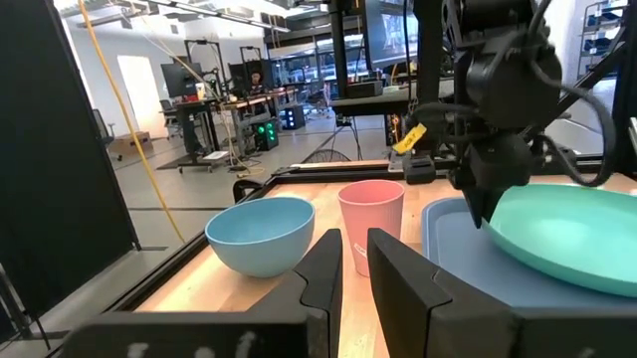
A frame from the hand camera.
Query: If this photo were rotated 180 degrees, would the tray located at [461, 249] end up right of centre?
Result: no
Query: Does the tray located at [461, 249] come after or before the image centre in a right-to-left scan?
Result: before
